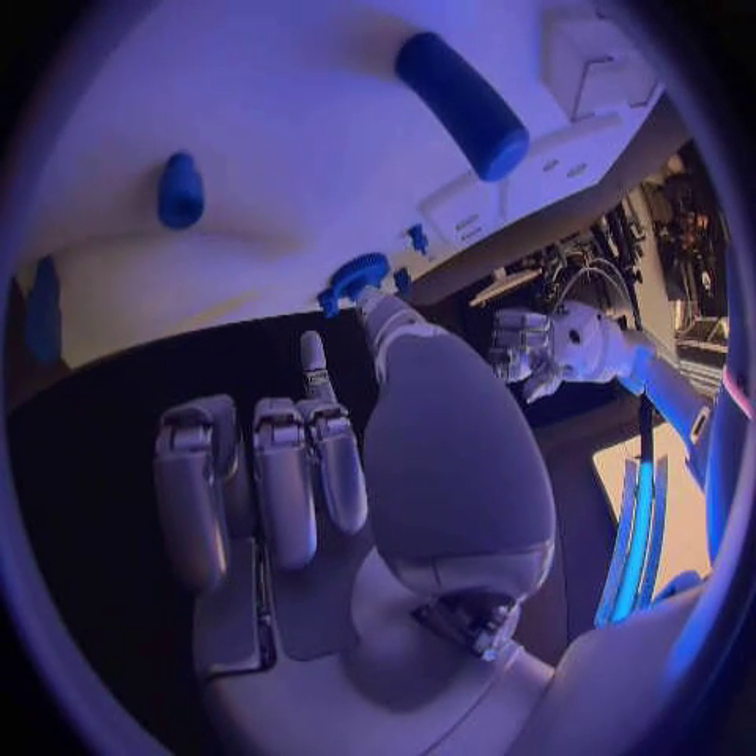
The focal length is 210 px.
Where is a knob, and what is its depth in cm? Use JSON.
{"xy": [353, 284], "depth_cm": 18.8}
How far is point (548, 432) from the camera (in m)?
1.950
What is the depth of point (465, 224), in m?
0.167
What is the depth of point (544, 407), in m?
2.099
